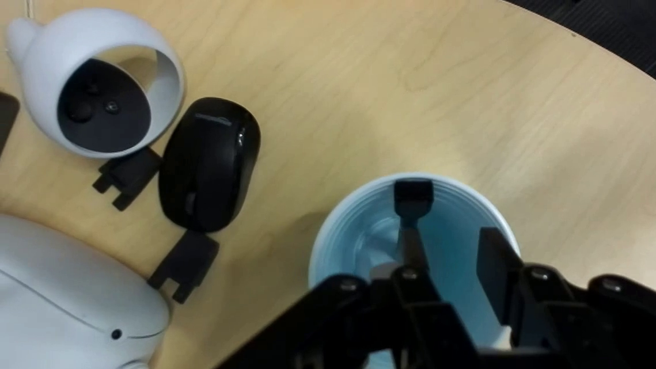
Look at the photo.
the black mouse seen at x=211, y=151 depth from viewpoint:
29 centimetres.
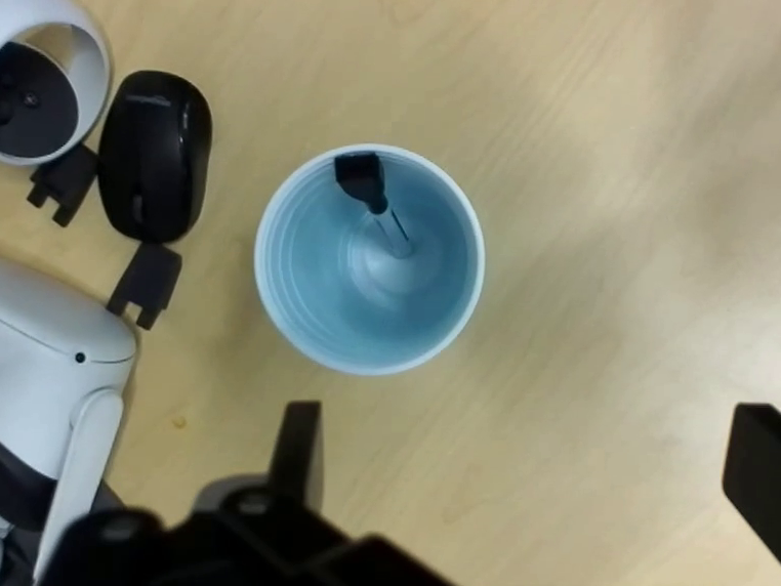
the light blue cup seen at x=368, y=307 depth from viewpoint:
42 centimetres.
